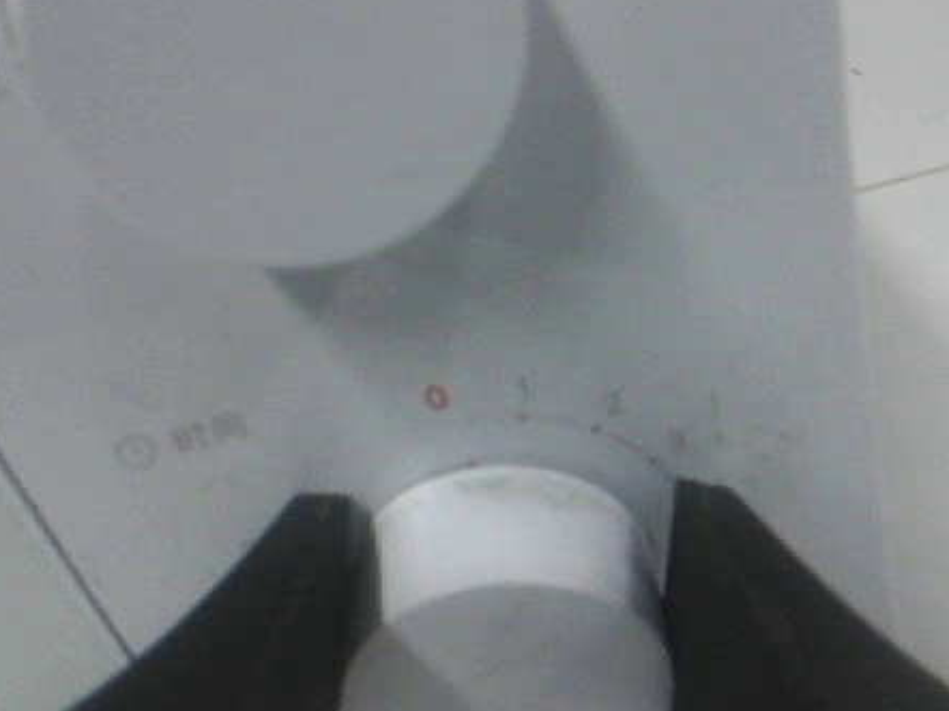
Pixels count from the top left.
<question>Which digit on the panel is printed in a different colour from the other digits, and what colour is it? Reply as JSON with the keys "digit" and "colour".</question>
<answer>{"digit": "0", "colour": "red"}</answer>
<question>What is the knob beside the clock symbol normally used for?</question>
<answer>It is normally turned to set the time on the appliance.</answer>
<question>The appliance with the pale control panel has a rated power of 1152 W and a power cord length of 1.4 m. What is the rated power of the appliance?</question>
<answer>The appliance's rated power is 1152 W.</answer>
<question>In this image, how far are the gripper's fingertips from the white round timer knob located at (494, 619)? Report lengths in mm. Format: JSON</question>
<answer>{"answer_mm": 14}</answer>
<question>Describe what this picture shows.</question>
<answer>A close-up of a pale appliance control panel with two round knobs, the lower one sitting between two dark gripper fingers beside a numbered scale.</answer>
